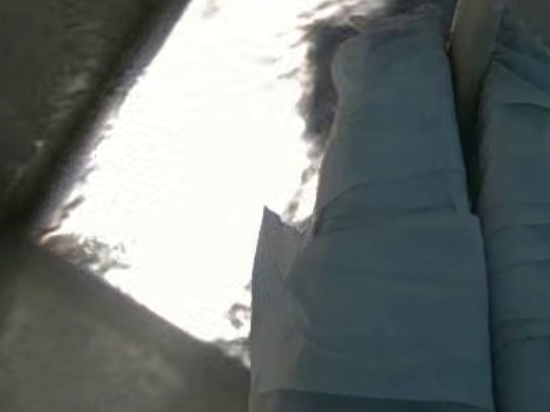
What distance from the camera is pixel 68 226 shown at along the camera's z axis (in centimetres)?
46.9

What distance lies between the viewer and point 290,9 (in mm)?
457

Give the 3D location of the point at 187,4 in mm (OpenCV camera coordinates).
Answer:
(-45, -102, 453)

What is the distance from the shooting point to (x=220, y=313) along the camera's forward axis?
1.575 feet

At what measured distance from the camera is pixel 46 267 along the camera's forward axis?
466 millimetres

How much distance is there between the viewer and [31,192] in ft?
1.474

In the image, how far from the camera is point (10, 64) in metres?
0.323

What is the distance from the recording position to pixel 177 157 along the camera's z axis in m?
0.466

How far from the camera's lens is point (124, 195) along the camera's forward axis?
0.468 meters

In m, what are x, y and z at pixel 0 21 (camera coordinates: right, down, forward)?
(-0.088, -0.059, 0.292)

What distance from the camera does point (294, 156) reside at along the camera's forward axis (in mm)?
469
